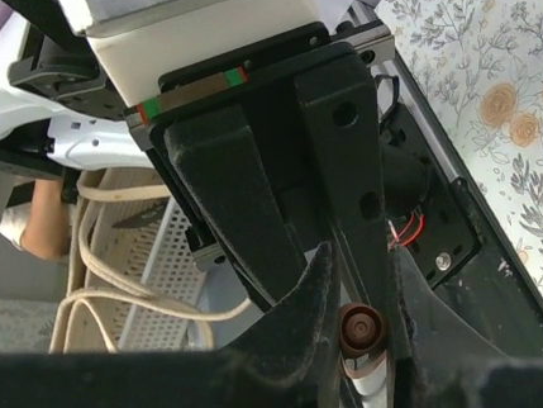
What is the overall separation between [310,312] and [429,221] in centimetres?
40.1

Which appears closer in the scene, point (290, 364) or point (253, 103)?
point (290, 364)

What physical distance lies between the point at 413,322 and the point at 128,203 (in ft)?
2.394

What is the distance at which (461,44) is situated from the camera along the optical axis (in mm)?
498

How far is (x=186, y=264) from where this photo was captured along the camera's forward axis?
828 mm

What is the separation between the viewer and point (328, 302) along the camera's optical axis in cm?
10.2

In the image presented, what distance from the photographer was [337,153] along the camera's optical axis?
15.4cm

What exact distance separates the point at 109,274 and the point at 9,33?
1.430 ft

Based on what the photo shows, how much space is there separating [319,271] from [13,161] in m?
0.421

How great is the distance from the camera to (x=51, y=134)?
1.558 ft

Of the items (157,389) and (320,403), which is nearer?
(157,389)

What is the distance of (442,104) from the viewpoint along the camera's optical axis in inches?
19.80

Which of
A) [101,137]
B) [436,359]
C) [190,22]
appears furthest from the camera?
[101,137]

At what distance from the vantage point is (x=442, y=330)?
85mm

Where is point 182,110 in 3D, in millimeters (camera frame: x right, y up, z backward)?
(-22, 24, -148)

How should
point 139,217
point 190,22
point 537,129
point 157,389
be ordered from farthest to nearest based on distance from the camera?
1. point 139,217
2. point 537,129
3. point 190,22
4. point 157,389

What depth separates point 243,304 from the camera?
2.263 feet

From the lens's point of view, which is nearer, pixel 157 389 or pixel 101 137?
pixel 157 389

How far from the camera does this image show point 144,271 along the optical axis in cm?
79.5

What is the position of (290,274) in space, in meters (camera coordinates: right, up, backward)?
(0.006, -0.021, -0.169)

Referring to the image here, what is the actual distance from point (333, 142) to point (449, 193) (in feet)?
1.111

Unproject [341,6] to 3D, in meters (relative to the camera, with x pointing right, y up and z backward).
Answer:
(0.090, 0.253, -0.696)

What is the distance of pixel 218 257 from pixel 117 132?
276 millimetres
